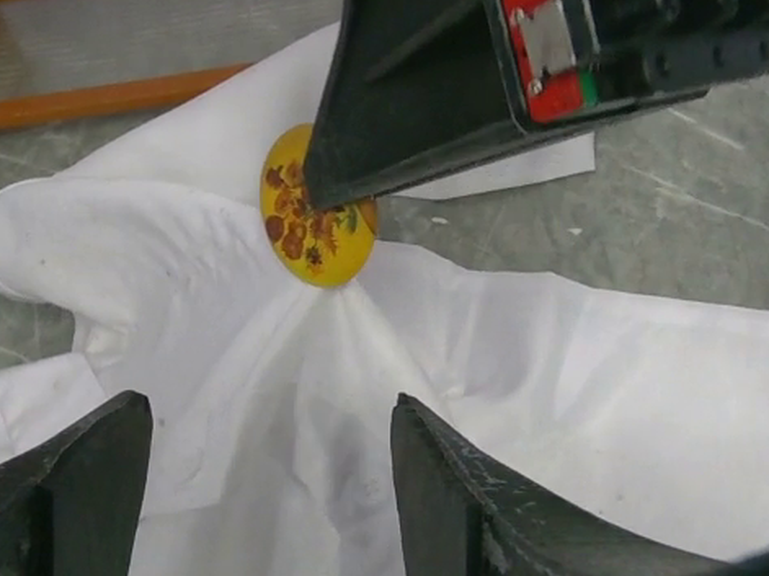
1. does the gripper need to shift left to line up with the fabric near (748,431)
True or false?
False
2. What distance along the pointing axis separates the jaws from the fabric, in inches? Leave out the unit.
2.3
